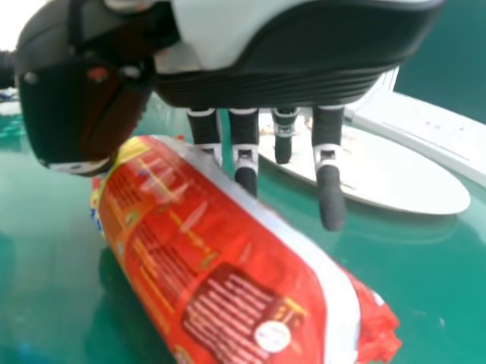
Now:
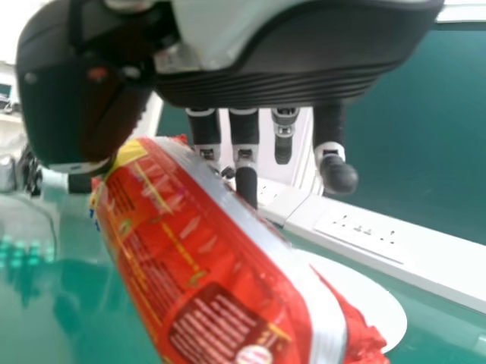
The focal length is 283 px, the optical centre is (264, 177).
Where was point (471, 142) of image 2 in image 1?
out of view
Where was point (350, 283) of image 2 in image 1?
[415, 166]
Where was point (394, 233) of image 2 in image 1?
[462, 131]
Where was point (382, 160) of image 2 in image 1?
[454, 58]
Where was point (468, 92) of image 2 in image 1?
out of view
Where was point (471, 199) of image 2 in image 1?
out of view
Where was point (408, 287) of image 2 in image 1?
[472, 184]
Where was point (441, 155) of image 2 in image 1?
out of view
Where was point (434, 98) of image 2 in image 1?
out of view
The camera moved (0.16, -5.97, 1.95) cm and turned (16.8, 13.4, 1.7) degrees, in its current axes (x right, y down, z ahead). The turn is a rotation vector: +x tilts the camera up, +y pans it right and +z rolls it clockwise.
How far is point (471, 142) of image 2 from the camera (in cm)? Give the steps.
Match in image 1: out of view, so can't triangulate
Estimated depth ≈ 47.2 cm
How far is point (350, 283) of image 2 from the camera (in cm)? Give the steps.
Match in image 1: (415, 166)
Lens distortion: too large to triangulate
Estimated depth ≈ 38.0 cm
